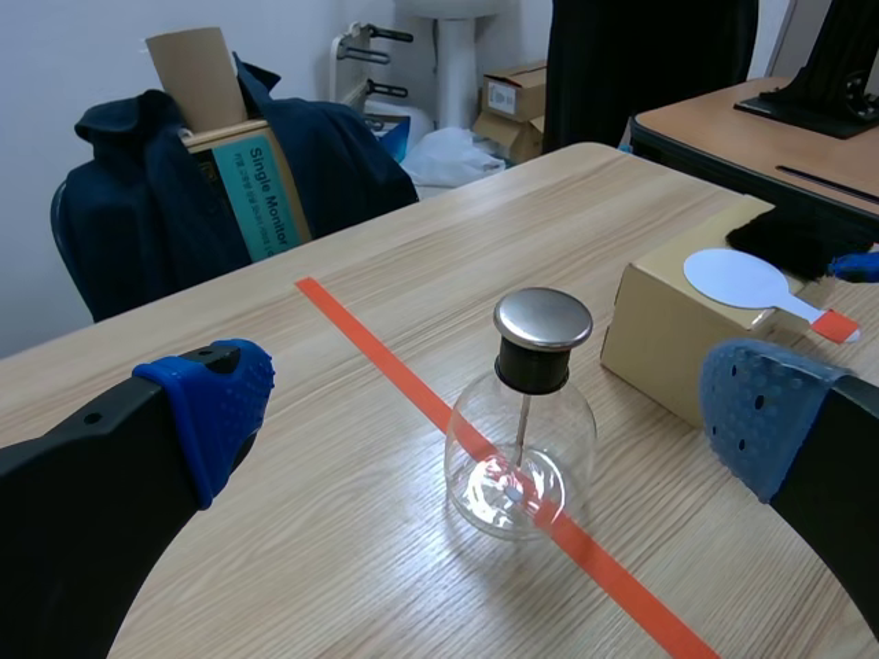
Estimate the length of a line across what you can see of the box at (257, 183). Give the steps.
Real span ≈ 8.2 cm
Endpoints: (225, 202), (287, 167)
Span in the image = sqrt((287 - 225)^2 + (202 - 167)^2) = 71 px
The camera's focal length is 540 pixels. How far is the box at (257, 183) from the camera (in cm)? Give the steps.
Distance from the camera = focal length * real span / span in the image = 540 * 8.2 / 71 = 62.4 cm
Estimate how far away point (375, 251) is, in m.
0.595
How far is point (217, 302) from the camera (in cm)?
53.3
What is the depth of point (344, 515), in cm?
35.8
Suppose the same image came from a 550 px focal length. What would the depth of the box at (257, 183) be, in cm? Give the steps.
Distance from the camera = focal length * real span / span in the image = 550 * 8.2 / 71 = 63.5 cm
